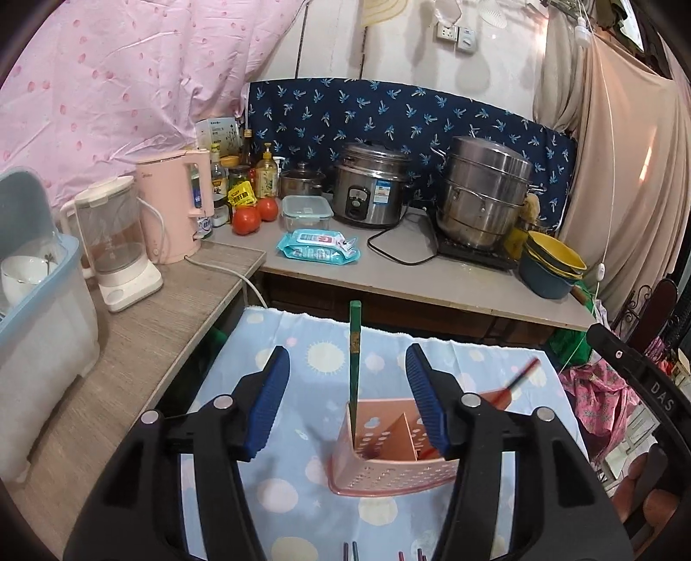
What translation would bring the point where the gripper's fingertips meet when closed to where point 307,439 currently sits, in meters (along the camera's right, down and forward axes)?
(-0.051, 0.176, 0.173)

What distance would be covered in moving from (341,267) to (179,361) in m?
0.427

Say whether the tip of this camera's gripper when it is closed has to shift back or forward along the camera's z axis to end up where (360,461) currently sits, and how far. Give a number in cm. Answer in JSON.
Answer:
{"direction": "forward", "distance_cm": 4.6}

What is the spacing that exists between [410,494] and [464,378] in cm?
23.9

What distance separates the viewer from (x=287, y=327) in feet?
1.546

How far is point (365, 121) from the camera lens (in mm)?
911

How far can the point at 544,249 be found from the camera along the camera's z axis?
611 mm

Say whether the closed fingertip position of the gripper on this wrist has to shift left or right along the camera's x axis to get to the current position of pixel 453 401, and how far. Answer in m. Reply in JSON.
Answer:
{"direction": "right", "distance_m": 0.036}

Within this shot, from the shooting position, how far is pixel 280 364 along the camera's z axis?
0.354 ft

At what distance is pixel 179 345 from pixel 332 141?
0.956m

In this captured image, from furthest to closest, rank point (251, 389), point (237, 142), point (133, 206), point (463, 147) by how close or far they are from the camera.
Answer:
point (237, 142), point (463, 147), point (133, 206), point (251, 389)

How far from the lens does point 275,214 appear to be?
82.0 centimetres

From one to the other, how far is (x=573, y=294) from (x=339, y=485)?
987 millimetres

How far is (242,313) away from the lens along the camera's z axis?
541 mm

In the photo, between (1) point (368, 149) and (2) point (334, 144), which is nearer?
(1) point (368, 149)

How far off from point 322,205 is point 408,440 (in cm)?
72.7

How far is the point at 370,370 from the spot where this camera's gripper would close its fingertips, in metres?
0.314

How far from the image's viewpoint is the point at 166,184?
1.423 ft

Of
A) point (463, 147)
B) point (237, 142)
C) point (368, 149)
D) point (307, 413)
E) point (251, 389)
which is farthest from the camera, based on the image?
point (237, 142)

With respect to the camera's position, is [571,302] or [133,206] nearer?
[133,206]

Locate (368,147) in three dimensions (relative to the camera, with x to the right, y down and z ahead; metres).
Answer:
(0.068, -0.414, 0.755)

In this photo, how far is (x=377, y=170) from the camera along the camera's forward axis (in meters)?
0.762

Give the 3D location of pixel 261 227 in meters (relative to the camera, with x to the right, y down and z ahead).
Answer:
(-0.262, -0.163, 0.782)

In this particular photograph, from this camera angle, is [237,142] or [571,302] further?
[237,142]

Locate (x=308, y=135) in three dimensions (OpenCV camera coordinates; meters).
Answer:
(-0.160, -0.609, 0.993)

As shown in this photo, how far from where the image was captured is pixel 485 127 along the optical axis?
82.4 cm

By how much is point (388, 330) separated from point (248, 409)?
28.46 inches
